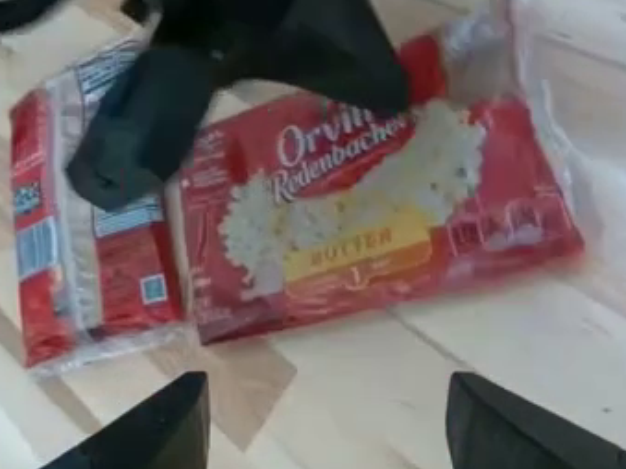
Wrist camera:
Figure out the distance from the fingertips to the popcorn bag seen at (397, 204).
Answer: 0.135 metres
